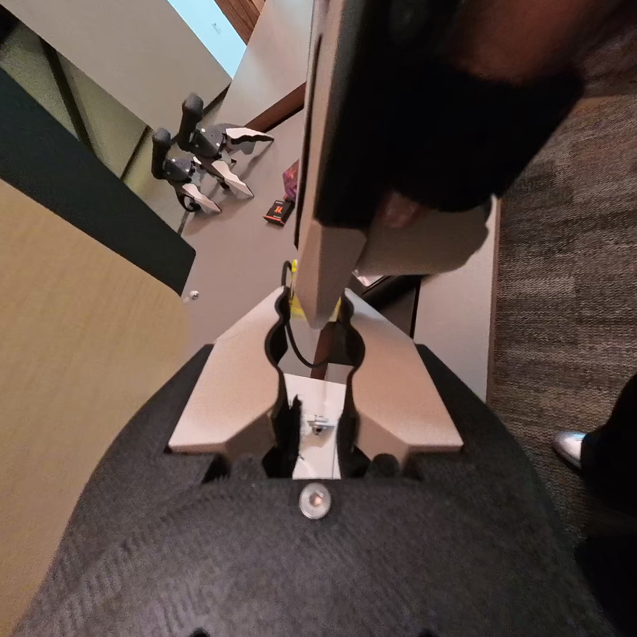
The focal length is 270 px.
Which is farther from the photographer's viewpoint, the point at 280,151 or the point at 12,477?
the point at 280,151

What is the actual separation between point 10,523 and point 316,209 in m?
0.234

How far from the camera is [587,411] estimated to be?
25.96 inches

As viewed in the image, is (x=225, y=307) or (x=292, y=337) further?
(x=225, y=307)

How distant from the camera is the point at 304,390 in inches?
12.33

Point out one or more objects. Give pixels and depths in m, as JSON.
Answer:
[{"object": "large dark blurred mass", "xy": [448, 103], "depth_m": 0.046}, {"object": "wooden panel", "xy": [69, 327], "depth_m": 0.170}]

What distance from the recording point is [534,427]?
2.317ft

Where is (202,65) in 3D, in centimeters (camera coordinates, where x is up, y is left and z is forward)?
(319.1, 146.0, 337.6)

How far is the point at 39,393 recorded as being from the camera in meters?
0.157

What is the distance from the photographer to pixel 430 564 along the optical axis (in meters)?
0.043

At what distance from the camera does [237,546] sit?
4.4 cm

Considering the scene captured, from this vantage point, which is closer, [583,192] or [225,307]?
[225,307]

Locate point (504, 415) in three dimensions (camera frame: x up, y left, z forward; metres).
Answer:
(-0.274, -0.524, 0.753)

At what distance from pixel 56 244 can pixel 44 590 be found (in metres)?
0.186

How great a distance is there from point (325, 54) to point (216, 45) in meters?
4.818

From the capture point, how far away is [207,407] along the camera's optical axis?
7.2 centimetres

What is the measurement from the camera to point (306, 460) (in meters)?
0.277

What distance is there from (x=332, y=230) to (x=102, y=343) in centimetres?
20.5
